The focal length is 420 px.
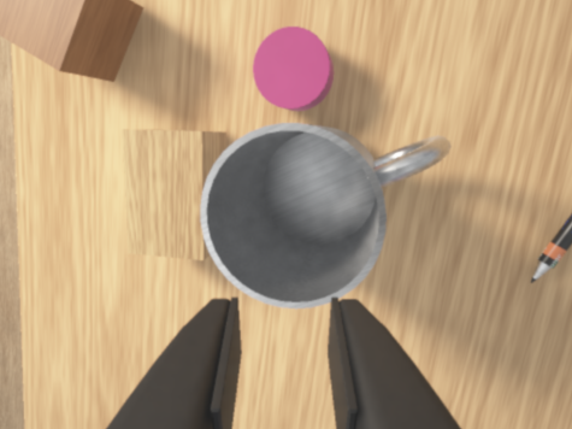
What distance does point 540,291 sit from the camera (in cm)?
26.4

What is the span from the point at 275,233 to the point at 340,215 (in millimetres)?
45

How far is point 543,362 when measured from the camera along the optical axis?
27.2 cm

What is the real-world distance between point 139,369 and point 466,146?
295 millimetres

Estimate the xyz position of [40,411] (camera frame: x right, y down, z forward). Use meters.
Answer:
(-0.217, 0.174, 0.366)

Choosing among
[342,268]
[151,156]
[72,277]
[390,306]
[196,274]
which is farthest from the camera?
[72,277]

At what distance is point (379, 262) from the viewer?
0.923 feet

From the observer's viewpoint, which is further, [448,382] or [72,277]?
[72,277]

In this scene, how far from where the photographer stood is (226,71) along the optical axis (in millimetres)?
278

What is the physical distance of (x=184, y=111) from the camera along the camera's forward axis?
288 millimetres

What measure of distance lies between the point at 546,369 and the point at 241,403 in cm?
21.6

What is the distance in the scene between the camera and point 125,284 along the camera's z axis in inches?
12.76

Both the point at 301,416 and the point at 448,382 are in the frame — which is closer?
the point at 448,382

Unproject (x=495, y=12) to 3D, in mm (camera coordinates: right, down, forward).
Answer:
(120, -115, 241)

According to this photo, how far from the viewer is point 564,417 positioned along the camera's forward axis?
27.6 centimetres

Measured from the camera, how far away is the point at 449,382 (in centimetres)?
28.7

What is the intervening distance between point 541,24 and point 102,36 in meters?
0.259
